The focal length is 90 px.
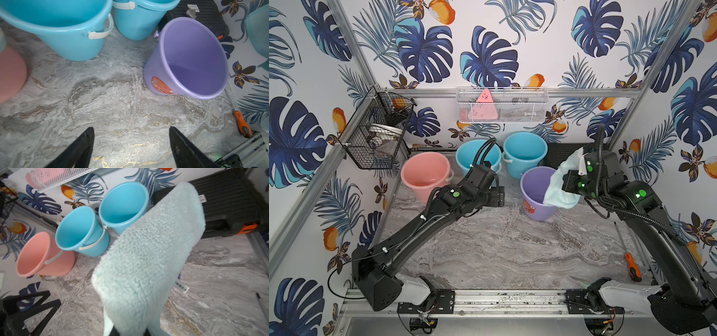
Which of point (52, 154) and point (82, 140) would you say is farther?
point (52, 154)

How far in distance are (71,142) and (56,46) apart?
9.09 inches

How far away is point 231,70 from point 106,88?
60.6 centimetres

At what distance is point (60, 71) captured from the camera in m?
0.27

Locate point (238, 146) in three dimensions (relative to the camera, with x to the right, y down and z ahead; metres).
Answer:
(0.451, 0.265, 0.400)

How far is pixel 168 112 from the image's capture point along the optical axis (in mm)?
356

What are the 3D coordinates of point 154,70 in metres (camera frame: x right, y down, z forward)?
(0.055, -0.023, 0.241)

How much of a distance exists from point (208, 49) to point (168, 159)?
1.130 feet

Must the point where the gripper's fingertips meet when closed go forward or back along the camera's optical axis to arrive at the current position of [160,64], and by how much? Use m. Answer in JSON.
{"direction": "forward", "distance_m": 0.108}

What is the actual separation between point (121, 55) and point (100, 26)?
13.5 centimetres

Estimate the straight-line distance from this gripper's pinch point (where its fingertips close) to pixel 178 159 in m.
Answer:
0.04

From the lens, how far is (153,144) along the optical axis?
30.7 cm

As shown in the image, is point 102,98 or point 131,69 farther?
point 131,69

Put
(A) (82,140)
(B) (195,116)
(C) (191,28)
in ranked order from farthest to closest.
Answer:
(B) (195,116), (C) (191,28), (A) (82,140)

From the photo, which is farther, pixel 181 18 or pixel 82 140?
pixel 181 18

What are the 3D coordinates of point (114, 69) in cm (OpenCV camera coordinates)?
(-6.2, -3.3, 32.1)

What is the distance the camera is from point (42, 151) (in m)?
0.24

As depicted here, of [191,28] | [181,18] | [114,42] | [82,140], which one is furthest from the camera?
[114,42]

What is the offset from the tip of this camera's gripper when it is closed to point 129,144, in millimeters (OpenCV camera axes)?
(-11, 136, 193)

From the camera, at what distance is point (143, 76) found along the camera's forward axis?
1.138 ft

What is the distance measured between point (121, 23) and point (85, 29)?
17.0 centimetres

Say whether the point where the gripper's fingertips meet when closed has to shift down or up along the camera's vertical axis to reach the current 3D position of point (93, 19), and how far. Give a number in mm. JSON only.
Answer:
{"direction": "up", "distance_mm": 157}

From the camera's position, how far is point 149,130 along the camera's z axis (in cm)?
31.7

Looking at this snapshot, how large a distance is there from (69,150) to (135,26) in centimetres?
31.5

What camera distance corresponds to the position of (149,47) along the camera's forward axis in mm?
382

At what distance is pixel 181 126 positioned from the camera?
357mm

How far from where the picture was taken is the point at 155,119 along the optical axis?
0.33 meters
